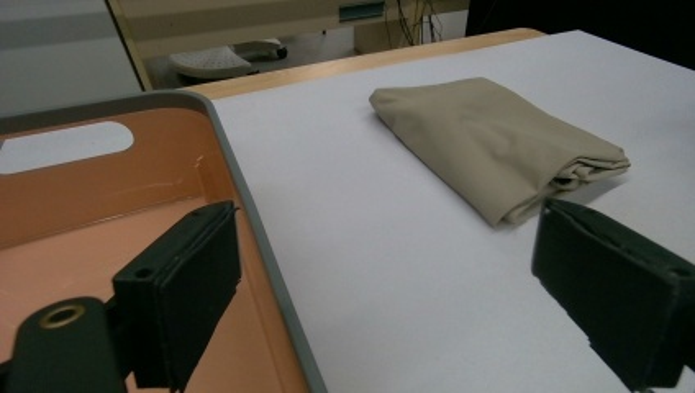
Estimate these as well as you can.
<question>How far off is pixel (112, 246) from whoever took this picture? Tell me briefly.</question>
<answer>24.3cm.</answer>
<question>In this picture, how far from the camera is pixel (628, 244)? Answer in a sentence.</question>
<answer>It's about 6.9cm away.</answer>
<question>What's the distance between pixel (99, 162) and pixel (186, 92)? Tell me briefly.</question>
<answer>Estimated: 7.9cm.</answer>
